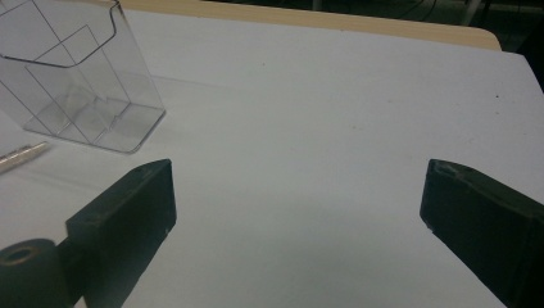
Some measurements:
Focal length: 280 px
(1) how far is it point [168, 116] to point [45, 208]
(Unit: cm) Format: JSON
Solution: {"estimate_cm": 12}
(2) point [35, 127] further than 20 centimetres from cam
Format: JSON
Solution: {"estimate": true}
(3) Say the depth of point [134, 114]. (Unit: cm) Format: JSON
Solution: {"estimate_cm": 24}
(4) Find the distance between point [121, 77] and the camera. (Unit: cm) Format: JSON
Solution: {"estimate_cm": 21}
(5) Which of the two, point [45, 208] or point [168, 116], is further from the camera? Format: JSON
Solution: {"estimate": "point [168, 116]"}
